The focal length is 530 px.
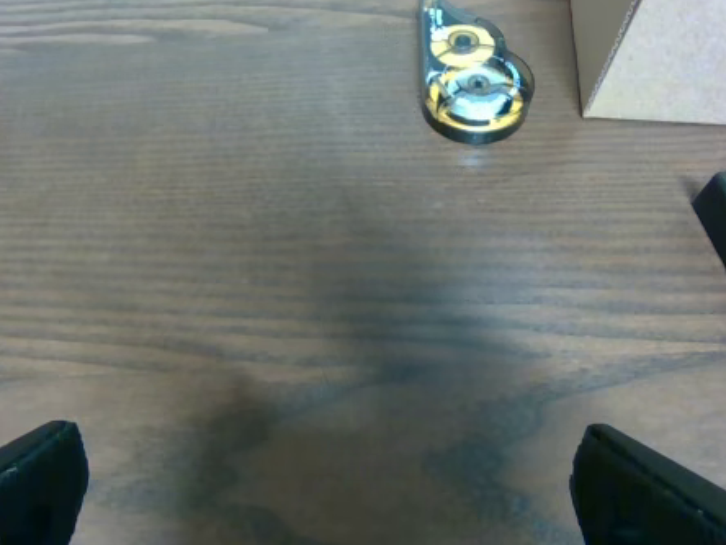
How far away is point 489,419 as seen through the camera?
17.6cm

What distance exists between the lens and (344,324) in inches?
7.59

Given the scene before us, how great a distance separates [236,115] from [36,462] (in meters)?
0.192

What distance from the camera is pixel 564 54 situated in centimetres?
25.4

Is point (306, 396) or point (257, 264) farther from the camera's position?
point (257, 264)

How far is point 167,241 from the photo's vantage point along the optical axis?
0.211m

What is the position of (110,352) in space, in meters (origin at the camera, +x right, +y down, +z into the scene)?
(-0.093, 0.029, 0.189)

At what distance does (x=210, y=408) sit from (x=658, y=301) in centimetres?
16.2

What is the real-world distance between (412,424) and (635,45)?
0.160 metres

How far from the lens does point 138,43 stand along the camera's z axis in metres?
0.267

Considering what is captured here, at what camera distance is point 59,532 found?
0.086m

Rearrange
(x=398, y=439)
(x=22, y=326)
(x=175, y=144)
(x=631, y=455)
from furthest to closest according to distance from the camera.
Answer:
(x=175, y=144) > (x=22, y=326) > (x=398, y=439) > (x=631, y=455)

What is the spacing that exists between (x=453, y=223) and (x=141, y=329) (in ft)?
0.414

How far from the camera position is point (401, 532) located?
16.1 cm

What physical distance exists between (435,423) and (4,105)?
0.252 metres

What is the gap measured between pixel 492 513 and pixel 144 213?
0.172m

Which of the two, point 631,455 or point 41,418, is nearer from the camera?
point 631,455

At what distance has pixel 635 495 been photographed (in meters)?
0.079

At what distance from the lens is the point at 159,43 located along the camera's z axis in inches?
10.51

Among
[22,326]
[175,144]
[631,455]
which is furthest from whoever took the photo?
[175,144]

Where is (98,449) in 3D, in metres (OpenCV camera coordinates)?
(-0.089, 0.060, 0.173)

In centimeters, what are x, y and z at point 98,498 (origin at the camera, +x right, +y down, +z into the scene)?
(-8.6, 7.3, 16.6)

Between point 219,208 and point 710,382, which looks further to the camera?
point 219,208
